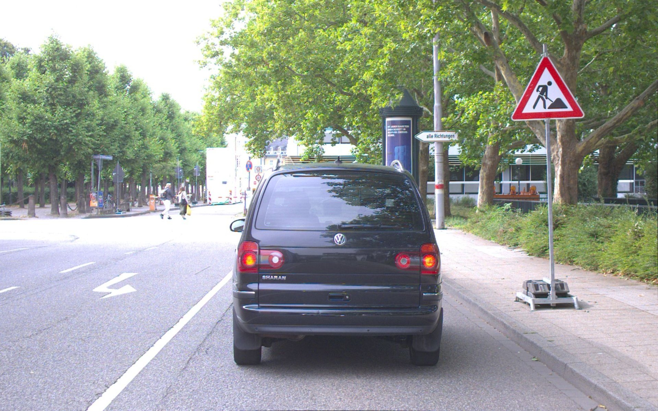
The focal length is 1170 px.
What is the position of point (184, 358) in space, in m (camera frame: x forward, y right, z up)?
(10.44, -1.27, -1.39)

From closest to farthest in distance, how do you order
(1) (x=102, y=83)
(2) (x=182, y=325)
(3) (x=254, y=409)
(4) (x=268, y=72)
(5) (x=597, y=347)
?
1. (3) (x=254, y=409)
2. (5) (x=597, y=347)
3. (2) (x=182, y=325)
4. (4) (x=268, y=72)
5. (1) (x=102, y=83)

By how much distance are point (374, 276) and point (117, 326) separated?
4.60 metres

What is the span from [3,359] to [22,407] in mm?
2321

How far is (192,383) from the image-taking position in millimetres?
9086

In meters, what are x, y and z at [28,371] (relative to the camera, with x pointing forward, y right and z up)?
(9.52, -2.42, -1.37)

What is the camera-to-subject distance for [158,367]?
9.86m

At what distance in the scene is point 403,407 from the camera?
8315mm

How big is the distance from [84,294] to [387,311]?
8.56 m

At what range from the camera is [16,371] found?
9505 millimetres

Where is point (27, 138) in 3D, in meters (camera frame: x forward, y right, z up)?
(61.69, -15.73, 3.30)

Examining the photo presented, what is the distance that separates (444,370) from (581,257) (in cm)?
1220

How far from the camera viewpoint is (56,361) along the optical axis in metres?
10.0

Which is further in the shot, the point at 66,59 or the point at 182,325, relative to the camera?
the point at 66,59

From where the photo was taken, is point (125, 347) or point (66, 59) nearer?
point (125, 347)

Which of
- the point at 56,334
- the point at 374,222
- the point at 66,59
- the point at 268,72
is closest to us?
the point at 374,222

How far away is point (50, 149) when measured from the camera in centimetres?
6272

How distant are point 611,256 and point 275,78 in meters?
28.7

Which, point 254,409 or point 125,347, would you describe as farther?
point 125,347

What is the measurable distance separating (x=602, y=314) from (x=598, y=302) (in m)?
1.18

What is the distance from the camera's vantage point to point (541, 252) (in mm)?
23596

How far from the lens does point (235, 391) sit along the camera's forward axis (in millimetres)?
8759

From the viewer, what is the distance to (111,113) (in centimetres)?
6545
